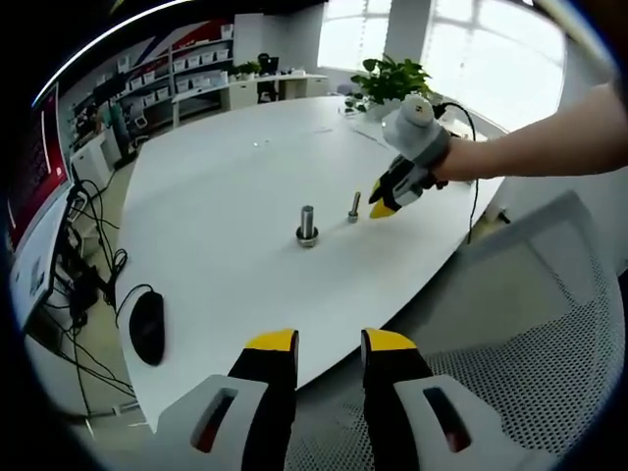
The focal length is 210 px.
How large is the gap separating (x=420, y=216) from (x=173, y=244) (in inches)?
19.43

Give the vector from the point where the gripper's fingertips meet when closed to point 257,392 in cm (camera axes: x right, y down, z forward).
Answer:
(-2.2, 0.2, -7.0)

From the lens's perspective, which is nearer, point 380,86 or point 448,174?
point 448,174

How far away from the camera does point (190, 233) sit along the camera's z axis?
32.5 cm

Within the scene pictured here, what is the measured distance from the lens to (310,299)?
27.2 cm

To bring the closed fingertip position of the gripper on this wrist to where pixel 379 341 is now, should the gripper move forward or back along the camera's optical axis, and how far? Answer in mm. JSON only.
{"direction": "back", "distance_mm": 38}

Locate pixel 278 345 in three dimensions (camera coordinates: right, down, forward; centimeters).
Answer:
(-2.3, 5.1, 8.7)

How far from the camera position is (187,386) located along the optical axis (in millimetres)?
166

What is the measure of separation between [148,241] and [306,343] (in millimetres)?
359

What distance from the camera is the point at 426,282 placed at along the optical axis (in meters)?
0.301

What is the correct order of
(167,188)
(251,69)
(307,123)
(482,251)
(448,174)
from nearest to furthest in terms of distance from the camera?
(448,174), (482,251), (167,188), (307,123), (251,69)

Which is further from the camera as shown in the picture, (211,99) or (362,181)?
(211,99)

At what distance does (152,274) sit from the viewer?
0.258m

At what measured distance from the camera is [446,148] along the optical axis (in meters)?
0.212

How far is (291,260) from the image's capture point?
12.24 inches

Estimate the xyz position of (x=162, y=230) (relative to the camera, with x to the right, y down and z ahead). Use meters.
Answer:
(-0.333, -0.017, 0.322)

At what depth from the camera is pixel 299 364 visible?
21.3cm

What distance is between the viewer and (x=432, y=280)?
31.9 cm

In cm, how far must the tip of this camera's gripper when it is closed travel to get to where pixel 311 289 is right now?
16.0

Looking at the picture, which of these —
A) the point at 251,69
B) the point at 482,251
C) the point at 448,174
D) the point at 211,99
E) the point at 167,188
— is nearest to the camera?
the point at 448,174

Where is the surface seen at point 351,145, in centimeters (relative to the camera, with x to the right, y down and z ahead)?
(7.6, -29.2, 60.4)

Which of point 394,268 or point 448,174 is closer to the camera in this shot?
point 448,174

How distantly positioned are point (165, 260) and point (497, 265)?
0.554 metres

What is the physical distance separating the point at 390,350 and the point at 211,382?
0.244 ft

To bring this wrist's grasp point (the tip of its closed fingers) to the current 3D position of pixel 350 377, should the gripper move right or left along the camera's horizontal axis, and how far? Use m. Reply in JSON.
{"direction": "right", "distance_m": 0.031}

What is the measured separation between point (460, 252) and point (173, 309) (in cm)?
51.3

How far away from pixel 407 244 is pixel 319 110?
85.1 cm
